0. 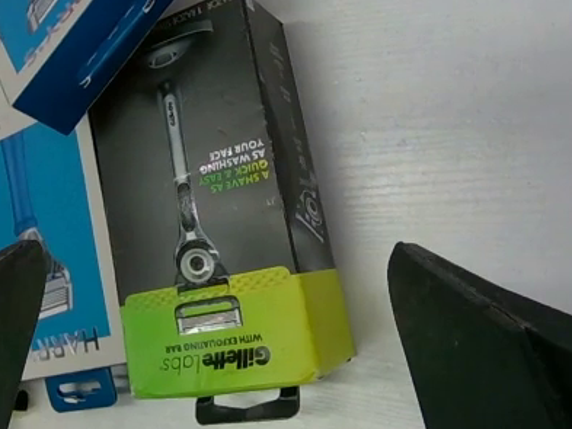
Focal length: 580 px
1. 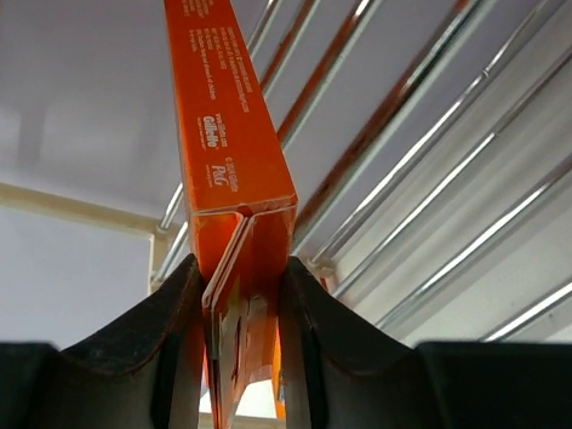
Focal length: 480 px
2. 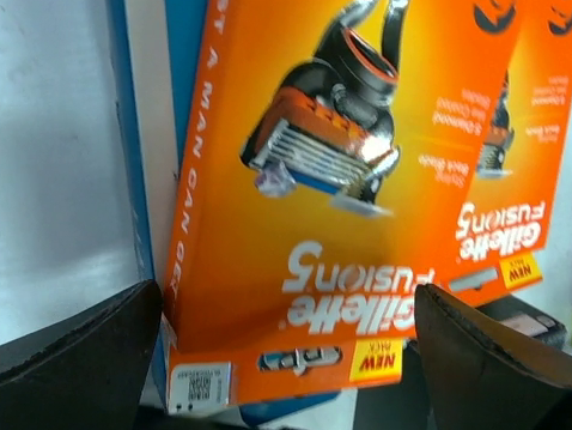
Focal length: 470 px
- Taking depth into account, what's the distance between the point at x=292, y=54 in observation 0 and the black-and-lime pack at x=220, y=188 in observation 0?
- 9.5 centimeters
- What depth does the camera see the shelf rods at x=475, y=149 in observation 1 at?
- 35.8 centimeters
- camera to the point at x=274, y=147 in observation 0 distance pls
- 25.3 centimeters
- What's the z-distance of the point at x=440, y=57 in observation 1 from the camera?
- 14.6 centimeters
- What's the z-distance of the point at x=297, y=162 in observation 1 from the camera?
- 42.7 centimeters
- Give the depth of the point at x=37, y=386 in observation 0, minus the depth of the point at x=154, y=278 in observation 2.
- 21.0 centimeters
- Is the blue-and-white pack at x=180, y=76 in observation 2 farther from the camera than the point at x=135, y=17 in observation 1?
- no
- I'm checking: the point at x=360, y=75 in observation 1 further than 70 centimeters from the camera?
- no
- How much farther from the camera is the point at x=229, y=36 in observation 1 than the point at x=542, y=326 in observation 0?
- 5.8 centimeters
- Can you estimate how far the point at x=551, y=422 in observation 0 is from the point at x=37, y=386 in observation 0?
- 35.1 centimeters
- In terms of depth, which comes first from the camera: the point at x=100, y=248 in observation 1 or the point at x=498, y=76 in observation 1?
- the point at x=498, y=76 in observation 1
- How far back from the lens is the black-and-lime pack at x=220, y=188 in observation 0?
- 26.0 centimeters
